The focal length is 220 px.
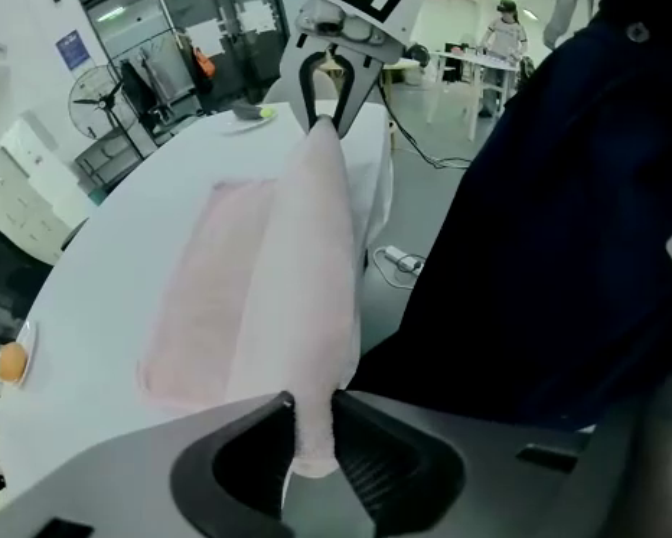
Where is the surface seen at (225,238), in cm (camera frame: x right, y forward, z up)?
(-13.9, 25.4, 4.1)

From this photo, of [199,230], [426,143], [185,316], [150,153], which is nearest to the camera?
[185,316]

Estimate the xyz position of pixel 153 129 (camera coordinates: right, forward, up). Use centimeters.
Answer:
(-241.8, 212.3, 201.8)

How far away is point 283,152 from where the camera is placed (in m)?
0.36

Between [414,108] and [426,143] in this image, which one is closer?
[426,143]

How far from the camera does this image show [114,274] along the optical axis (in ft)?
0.78

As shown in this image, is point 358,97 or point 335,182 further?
point 358,97

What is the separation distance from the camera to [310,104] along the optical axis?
0.674ft

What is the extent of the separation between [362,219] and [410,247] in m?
1.00

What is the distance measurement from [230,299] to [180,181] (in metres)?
0.32

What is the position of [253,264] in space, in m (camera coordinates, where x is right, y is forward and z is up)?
(-0.091, 0.229, 0.006)

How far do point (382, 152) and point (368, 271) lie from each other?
0.77 meters

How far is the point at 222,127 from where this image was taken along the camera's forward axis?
0.48 m

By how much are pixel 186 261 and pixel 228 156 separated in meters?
0.26

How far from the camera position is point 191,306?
0.666 feet

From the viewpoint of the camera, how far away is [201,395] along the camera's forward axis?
15.3 centimetres

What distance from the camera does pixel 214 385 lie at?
159 millimetres

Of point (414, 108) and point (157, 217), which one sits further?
point (414, 108)

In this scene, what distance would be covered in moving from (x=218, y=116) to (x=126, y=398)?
2.567ft

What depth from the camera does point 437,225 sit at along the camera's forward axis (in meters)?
1.27

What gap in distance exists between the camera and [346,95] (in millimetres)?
201

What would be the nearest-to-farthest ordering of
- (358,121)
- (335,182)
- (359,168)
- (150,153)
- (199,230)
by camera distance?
(335,182), (199,230), (359,168), (358,121), (150,153)

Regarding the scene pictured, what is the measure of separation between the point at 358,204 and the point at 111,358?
366 mm
